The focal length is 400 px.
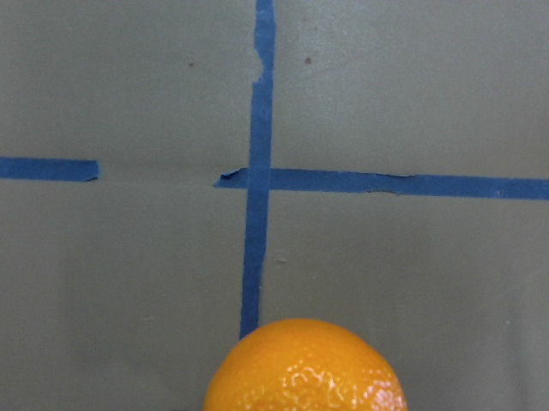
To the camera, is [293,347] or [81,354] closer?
[293,347]

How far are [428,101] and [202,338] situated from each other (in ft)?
0.494

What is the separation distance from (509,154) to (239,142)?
0.127 meters

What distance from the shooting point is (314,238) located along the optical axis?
18.0 cm

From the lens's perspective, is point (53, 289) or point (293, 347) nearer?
point (293, 347)

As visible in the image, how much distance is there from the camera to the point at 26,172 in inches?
6.99

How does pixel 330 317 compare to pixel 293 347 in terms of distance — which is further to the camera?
pixel 330 317

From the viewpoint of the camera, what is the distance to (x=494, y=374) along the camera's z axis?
0.582 feet

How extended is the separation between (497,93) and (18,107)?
0.734ft

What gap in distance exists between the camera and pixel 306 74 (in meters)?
0.186

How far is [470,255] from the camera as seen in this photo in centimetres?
18.2

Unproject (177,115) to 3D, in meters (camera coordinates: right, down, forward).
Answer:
(-0.045, -0.041, 0.182)

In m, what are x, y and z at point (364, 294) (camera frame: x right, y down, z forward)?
(0.040, 0.041, 0.178)

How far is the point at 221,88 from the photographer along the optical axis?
0.184 meters

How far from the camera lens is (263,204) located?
18.0 cm

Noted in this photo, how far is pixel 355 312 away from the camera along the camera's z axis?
17.7 centimetres

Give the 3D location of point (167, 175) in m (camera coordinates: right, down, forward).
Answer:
(-0.049, -0.013, 0.180)

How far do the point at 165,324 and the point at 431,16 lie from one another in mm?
191

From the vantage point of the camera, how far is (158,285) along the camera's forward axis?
17.5 centimetres

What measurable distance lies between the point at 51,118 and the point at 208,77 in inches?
2.90

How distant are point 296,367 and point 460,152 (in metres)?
0.125
